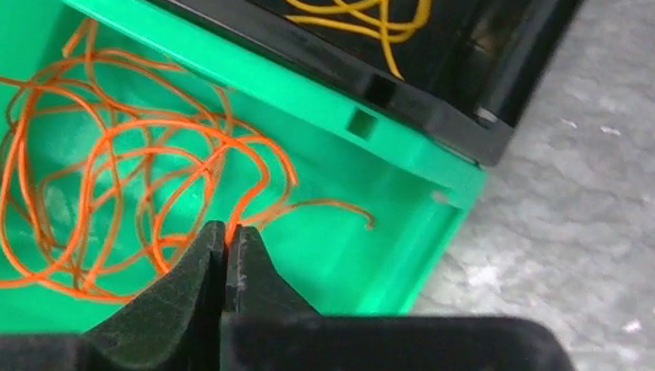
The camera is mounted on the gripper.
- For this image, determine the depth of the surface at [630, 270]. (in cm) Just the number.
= 25.2
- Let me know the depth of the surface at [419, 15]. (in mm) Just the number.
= 208
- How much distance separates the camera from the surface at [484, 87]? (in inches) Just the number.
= 7.3
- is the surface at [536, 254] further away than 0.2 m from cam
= Yes
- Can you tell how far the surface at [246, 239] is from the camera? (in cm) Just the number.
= 12.9
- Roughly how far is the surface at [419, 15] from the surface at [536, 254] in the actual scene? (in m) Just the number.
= 0.111
